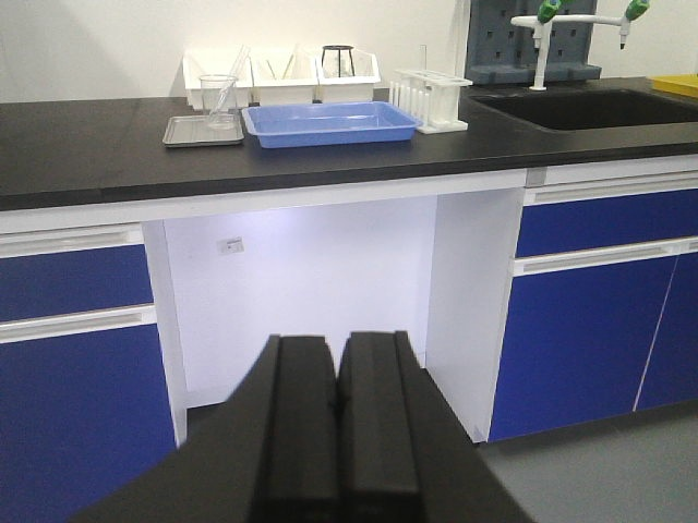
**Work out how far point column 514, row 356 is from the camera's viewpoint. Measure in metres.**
1.138

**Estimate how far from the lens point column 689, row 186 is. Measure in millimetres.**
1066

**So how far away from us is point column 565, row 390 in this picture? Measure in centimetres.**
122.0

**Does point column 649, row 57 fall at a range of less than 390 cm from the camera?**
Yes.

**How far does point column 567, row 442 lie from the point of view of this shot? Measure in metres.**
1.298

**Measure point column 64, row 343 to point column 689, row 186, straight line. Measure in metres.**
1.189

